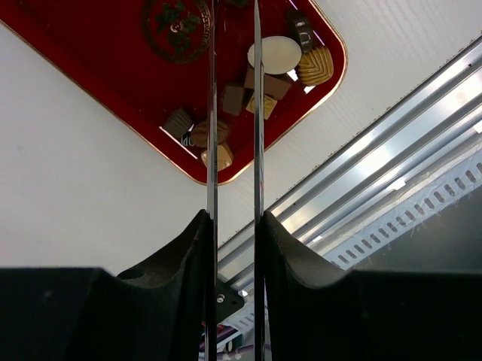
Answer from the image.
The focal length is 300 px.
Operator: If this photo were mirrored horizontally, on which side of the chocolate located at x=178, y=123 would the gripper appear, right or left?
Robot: Left
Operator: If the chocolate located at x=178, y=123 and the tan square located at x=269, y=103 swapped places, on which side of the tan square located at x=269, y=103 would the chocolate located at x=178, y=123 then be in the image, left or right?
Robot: Right
